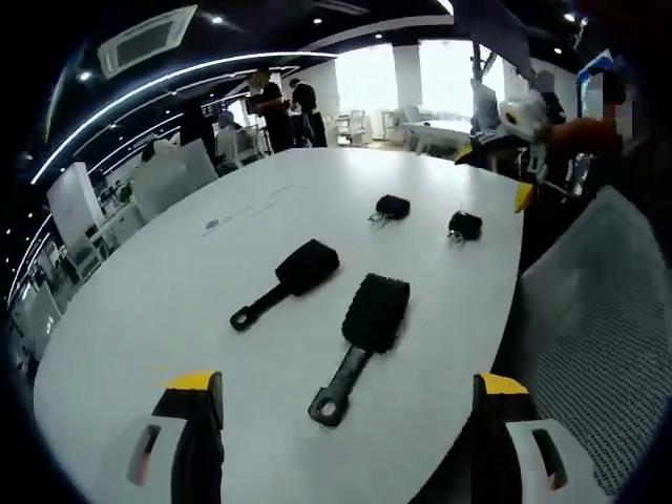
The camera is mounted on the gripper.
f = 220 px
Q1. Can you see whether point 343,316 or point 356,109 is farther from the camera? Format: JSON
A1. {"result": "point 356,109"}

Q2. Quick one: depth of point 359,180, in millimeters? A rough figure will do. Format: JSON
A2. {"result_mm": 682}

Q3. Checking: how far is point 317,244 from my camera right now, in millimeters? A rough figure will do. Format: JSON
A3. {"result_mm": 353}

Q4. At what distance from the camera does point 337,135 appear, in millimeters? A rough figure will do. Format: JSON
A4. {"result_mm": 3851}

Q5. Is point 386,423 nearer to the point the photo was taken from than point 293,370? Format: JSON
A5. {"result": true}

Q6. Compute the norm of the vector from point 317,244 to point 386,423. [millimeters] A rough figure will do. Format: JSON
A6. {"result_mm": 273}

